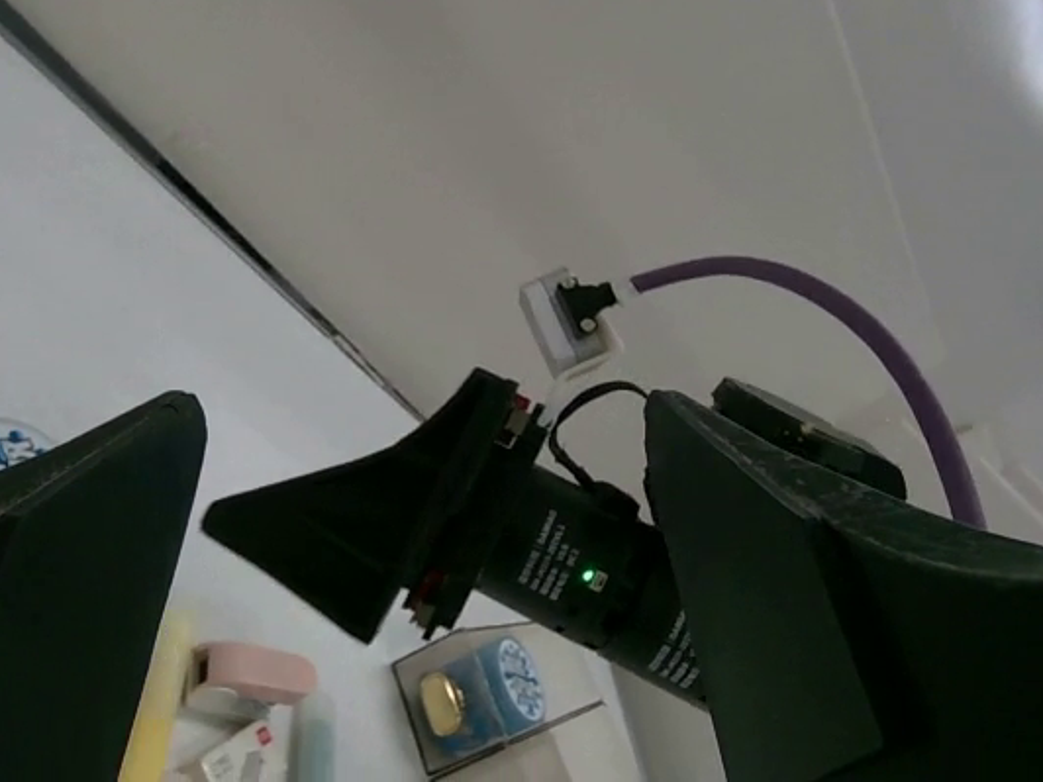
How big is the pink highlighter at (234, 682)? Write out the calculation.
True size ≈ 6.7 cm
Opposite edges: (187, 682), (316, 682)
Apparent size = 316 − 187 = 129 px
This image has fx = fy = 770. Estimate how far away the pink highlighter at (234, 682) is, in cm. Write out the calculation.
Distance = focal length × true size ÷ apparent size = 770 × 6.7 ÷ 129 = 40.0 cm
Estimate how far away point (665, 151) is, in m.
0.736
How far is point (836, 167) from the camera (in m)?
0.764
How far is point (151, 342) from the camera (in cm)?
52.1
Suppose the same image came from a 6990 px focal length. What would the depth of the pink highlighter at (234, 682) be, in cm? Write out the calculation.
Distance = focal length × true size ÷ apparent size = 6990 × 6.7 ÷ 129 = 363.0 cm
